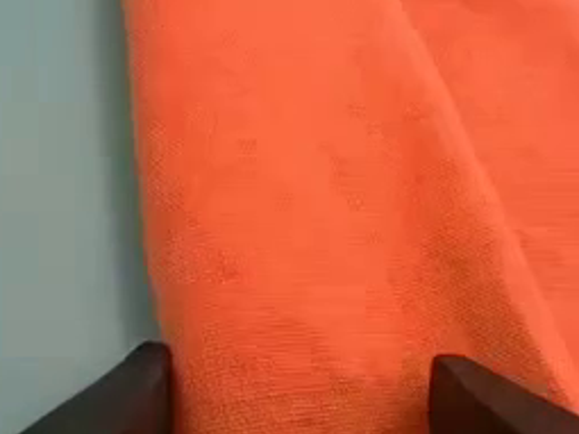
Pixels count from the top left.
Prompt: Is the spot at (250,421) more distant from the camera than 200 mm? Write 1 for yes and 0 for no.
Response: 0

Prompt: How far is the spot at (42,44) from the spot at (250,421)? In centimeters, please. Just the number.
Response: 7.0

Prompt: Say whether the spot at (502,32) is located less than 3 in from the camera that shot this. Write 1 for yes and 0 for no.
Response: 0

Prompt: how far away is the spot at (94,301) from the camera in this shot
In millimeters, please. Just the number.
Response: 106

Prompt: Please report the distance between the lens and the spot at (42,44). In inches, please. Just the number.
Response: 4.7

